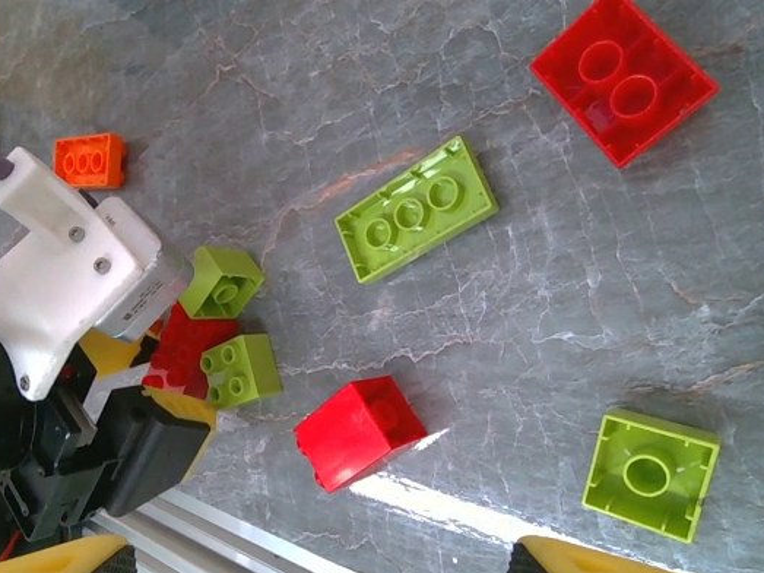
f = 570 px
### If I nudge the tilted red brick seen at x=357, y=429 closer to the one-stud green brick seen at x=653, y=472, which way does it travel in the photo, right or left?
[A] left
[B] right
[B]

### Sliding the one-stud green brick seen at x=653, y=472 toward the tilted red brick seen at x=357, y=429? Push it right or left, as the camera sees it?
[A] left
[B] right
[A]

